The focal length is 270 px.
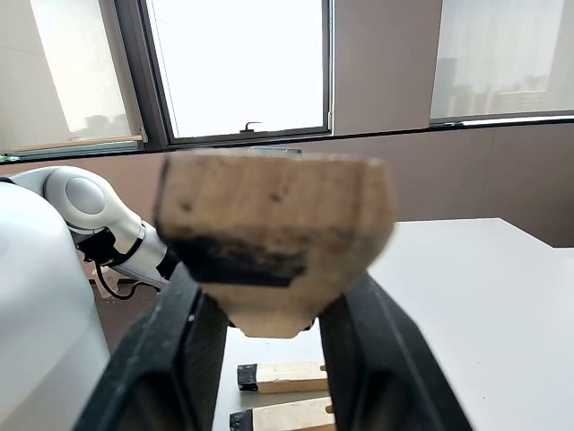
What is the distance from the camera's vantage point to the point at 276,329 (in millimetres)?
95

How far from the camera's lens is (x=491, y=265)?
0.592m

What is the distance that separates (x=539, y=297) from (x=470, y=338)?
191mm

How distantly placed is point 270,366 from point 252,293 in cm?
35.7

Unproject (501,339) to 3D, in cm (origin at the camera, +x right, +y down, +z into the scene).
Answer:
(33.6, 16.5, 41.1)

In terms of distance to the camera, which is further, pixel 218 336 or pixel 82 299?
pixel 82 299

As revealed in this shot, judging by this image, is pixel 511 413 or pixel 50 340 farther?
pixel 511 413

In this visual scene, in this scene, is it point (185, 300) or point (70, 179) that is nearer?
point (185, 300)

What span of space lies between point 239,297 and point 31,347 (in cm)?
19.4

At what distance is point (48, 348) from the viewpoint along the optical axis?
0.184 meters

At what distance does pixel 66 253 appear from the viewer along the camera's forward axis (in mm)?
205

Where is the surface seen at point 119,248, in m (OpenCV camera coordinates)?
(-0.190, 0.020, 0.323)

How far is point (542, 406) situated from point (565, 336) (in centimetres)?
15.7

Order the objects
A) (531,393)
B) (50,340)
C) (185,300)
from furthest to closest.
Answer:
(531,393)
(50,340)
(185,300)

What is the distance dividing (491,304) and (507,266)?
16.3 centimetres

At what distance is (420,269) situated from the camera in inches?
23.46

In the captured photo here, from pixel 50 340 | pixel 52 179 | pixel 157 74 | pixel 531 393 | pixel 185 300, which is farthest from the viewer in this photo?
pixel 157 74

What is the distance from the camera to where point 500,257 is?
61.5 cm

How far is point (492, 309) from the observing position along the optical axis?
470 millimetres

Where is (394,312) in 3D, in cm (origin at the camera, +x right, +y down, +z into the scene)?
(2.7, 1.9, 6.5)

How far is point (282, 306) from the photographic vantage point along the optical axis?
7.0cm

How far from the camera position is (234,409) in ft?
1.134

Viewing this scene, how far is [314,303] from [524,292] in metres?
0.630
